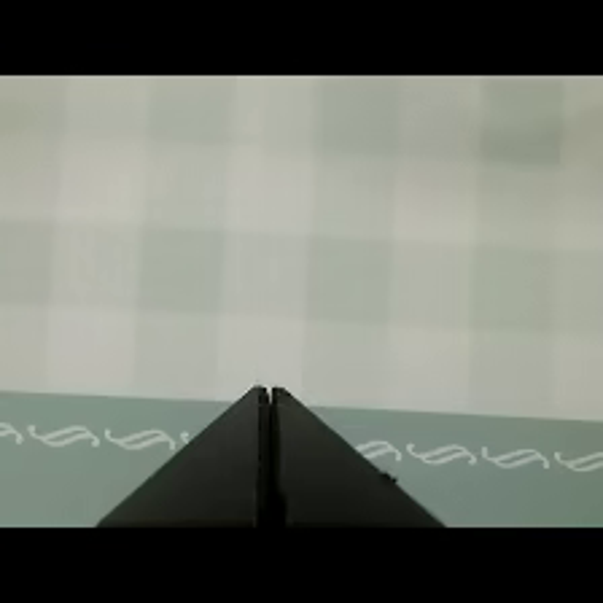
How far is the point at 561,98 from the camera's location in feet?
1.03

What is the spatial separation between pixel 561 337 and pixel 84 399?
22.8cm

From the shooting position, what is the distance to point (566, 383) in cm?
30.8

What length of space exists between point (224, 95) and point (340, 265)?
9.9 cm

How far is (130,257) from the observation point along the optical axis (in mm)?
306

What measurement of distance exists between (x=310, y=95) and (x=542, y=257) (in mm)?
136

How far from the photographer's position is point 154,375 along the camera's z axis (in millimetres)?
304

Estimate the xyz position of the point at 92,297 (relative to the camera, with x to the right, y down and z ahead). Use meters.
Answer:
(-0.089, -0.007, 0.305)

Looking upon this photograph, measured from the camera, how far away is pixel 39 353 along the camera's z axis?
0.993 ft

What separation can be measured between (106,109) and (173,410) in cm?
14.7

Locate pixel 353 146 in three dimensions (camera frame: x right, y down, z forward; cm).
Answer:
(3.5, -8.0, 31.1)

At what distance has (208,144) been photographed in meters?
0.31

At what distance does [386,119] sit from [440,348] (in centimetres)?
11.3

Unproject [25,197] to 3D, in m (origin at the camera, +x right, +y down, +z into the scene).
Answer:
(-0.121, -0.054, 0.307)

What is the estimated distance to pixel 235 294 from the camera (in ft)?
1.01

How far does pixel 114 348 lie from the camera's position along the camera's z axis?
0.997ft

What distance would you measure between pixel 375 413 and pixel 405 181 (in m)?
0.11

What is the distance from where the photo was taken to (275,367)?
1.001ft
